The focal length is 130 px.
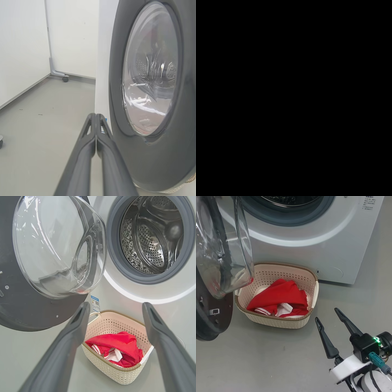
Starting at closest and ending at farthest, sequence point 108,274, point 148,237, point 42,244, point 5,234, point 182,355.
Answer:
point 182,355 < point 5,234 < point 42,244 < point 108,274 < point 148,237

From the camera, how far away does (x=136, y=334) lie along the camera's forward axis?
1.814 feet

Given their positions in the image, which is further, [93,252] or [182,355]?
[93,252]

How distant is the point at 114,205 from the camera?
458mm

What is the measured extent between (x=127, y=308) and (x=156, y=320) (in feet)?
1.639

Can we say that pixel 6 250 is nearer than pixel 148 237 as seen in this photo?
Yes

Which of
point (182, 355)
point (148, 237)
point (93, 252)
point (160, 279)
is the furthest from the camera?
point (148, 237)

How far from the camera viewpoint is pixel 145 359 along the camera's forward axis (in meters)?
0.374

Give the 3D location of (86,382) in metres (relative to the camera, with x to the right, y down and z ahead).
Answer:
(-0.042, 0.315, 0.479)

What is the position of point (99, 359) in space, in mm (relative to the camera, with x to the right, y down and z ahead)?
(3, 205, 422)

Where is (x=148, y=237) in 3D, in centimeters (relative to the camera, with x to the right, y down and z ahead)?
(27.8, -31.0, 71.3)

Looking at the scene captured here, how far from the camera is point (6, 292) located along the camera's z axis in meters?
0.237

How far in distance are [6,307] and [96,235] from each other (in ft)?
0.841

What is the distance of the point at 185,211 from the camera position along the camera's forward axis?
0.993 ft

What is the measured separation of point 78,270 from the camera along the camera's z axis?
0.315m

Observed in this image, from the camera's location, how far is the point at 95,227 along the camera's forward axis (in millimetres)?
335

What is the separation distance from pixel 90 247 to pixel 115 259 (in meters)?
0.214

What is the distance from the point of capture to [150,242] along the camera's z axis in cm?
71.7

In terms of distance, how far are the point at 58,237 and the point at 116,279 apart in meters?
0.344

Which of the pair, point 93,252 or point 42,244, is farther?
point 93,252

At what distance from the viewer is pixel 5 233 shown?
218mm

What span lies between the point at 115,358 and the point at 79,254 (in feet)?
1.186

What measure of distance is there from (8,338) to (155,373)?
696 millimetres
